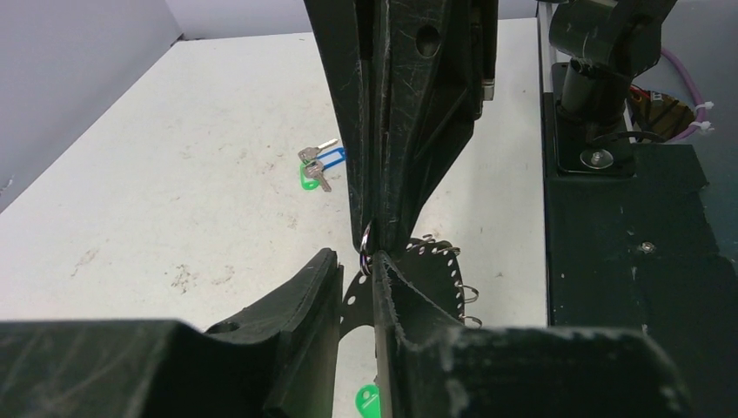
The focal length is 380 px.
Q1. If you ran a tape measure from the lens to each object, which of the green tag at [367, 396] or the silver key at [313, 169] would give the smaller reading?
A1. the green tag

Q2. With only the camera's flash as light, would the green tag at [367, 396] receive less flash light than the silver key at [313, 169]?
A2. no

